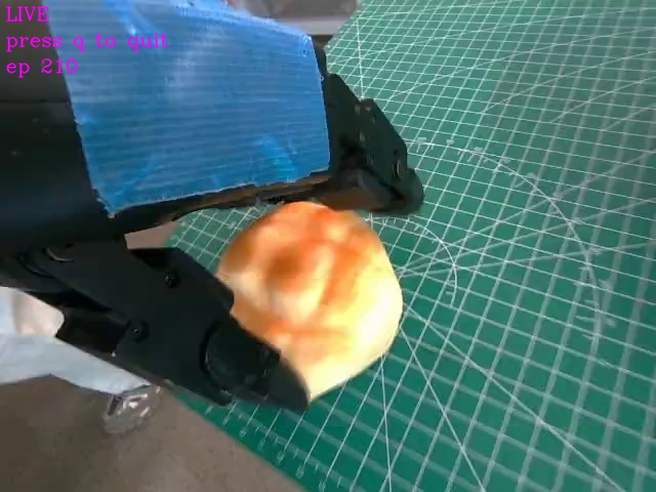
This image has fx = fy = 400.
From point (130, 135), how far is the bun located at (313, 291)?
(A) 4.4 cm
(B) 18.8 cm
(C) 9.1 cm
(C) 9.1 cm
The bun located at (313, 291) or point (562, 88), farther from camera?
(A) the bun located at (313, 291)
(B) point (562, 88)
(B) point (562, 88)
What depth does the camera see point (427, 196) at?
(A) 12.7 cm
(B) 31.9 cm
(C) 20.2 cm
(C) 20.2 cm
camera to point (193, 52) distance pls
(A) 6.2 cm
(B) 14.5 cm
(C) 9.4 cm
(A) 6.2 cm
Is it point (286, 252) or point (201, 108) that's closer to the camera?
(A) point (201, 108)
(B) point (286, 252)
(A) point (201, 108)
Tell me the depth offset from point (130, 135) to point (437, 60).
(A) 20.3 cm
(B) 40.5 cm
(A) 20.3 cm
